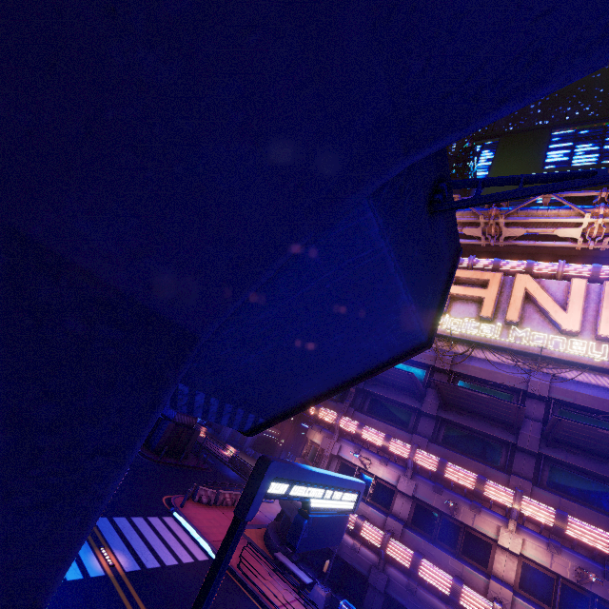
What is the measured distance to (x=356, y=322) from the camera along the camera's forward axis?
5.34m

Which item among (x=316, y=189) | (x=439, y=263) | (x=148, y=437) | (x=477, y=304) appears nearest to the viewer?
(x=316, y=189)

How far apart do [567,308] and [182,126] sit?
2140cm

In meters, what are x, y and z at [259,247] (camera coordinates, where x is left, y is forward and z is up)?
(0.34, 2.28, 0.42)

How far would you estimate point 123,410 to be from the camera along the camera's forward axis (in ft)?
6.72

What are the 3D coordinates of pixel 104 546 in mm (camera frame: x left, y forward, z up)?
(8572, 13031, -10364)

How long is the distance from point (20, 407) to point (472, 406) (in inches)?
765

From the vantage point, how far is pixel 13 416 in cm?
161

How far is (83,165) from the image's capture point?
1.51 meters

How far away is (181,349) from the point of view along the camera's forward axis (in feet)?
7.59

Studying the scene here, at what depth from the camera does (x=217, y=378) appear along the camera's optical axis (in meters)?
5.49

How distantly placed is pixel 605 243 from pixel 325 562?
23570 mm

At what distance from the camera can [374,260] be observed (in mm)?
4352

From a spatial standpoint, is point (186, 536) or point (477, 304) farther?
point (477, 304)

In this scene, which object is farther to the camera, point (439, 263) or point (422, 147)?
point (439, 263)

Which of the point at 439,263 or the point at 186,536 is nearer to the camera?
the point at 439,263

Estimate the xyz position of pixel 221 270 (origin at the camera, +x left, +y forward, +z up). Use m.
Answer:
(0.61, 2.21, 0.25)

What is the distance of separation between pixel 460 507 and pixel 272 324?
17.5 m

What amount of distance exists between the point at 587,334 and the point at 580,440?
5686 millimetres

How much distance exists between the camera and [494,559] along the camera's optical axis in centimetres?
1469

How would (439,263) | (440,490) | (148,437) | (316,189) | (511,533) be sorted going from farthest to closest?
(148,437), (440,490), (511,533), (439,263), (316,189)

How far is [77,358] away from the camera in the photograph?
1.79 m

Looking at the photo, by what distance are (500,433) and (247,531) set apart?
1730cm
